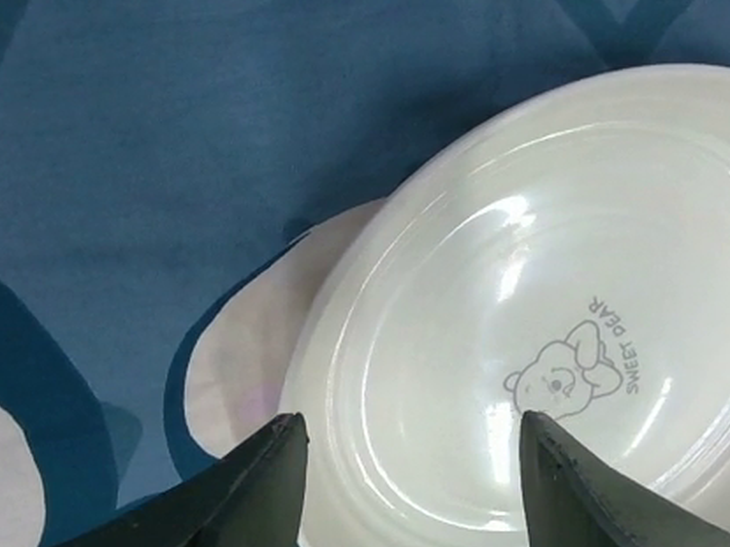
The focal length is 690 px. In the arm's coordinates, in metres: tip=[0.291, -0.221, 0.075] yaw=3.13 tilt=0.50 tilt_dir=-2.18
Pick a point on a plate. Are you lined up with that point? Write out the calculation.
Plate: pixel (646, 257)
Where the gripper would land: (363, 341)
Error right in the picture: about 0.090 m
Error up in the picture: about 0.013 m
Picture right, in the arm's axes = (cos(yaw), sin(yaw)) = (cos(3.13), sin(3.13)) = (-1.000, 0.012)
Picture up, in the arm's axes = (-sin(yaw), cos(yaw)) = (-0.012, -1.000)
Move = error right * picture right + error up * picture up = 0.090 * (-1.000, 0.012) + 0.013 * (-0.012, -1.000) = (-0.090, -0.012) m
New position = tip + move = (0.291, -0.221) + (-0.090, -0.012) = (0.201, -0.233) m
Distance to move = sqrt((-0.090)^2 + (-0.012)^2) = 0.091 m
Lined up (within 0.02 m)? 0.091 >= 0.02, so no
